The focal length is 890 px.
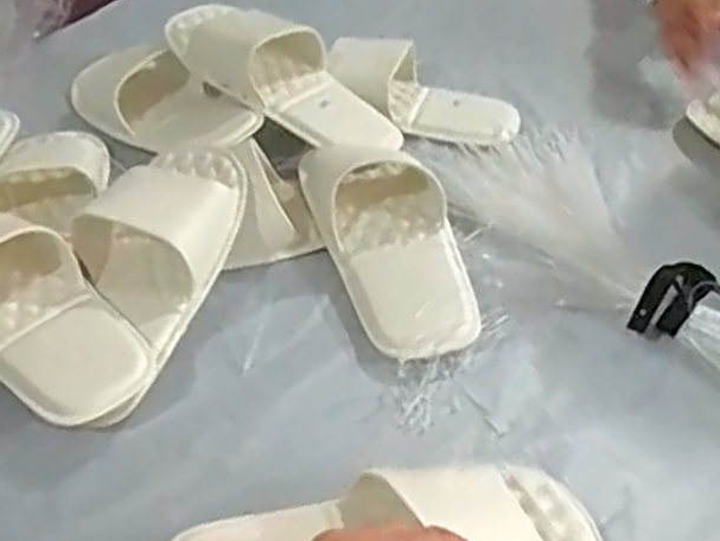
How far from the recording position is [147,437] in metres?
0.547

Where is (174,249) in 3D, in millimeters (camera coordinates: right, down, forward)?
(-128, -14, 613)

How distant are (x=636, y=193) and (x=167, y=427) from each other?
439mm

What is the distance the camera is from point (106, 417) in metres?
0.543

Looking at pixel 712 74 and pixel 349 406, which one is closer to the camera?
pixel 349 406

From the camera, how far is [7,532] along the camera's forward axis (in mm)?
496

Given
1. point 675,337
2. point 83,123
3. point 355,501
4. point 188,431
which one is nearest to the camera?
point 355,501

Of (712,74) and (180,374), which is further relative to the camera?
(712,74)

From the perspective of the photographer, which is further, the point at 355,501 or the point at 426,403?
the point at 426,403

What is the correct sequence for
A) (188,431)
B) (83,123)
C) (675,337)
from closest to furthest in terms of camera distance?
(188,431) < (675,337) < (83,123)

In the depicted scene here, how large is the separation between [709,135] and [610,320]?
0.908 ft

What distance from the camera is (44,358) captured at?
1.812 feet

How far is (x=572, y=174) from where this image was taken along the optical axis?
76.2 cm

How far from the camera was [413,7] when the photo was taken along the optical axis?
3.457 feet

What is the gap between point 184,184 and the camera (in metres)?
0.643

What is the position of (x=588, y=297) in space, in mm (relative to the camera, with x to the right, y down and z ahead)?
(163, 19, 643)

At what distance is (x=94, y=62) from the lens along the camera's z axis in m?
0.859

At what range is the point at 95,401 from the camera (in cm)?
52.3

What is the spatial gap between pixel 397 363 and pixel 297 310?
3.46 inches

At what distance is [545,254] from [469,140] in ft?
0.527

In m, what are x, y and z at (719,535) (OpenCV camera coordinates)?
(0.207, 0.153, 0.520)

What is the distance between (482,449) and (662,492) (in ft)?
0.362

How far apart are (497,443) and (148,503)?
0.214m
